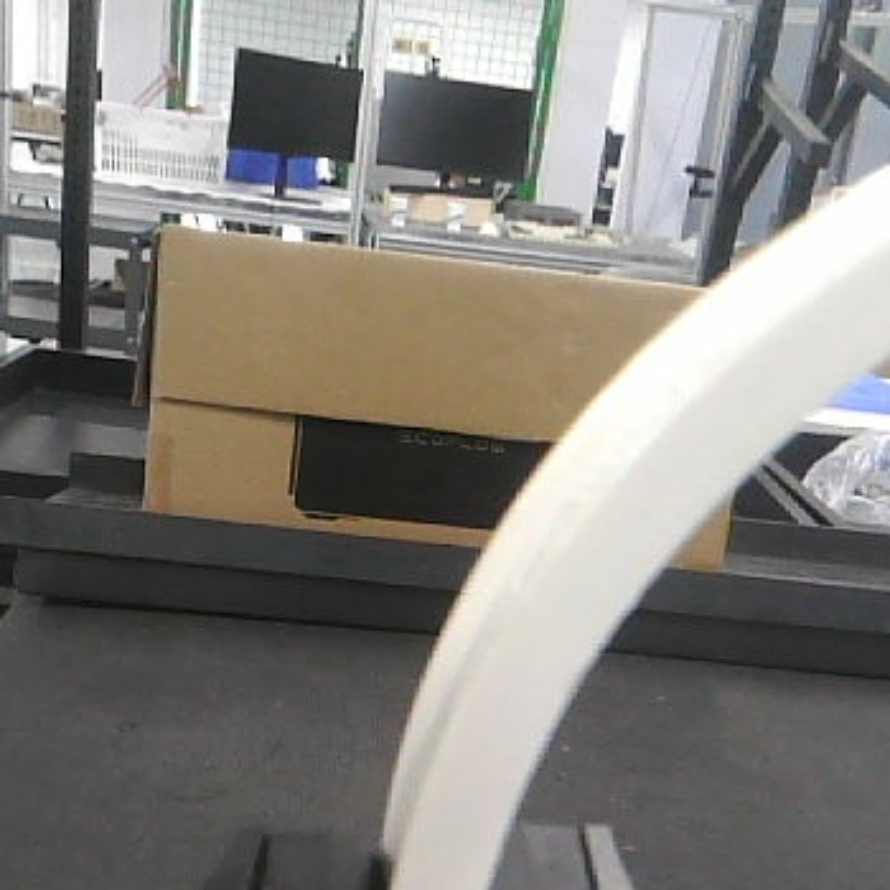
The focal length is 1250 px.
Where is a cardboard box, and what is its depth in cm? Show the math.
Pixel: (339, 387)
Opposite edges: (395, 538), (427, 258)
Apparent size = √((427 − 395)² + (538 − 258)²) = 282 px
Actual size ≈ 21.2 cm
Distance from the camera = focal length × actual size ÷ apparent size = 1250 × 21.2 ÷ 282 = 94.0 cm
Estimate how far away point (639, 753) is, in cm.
84.2
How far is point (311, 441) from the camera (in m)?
0.949
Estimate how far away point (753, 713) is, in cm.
92.3
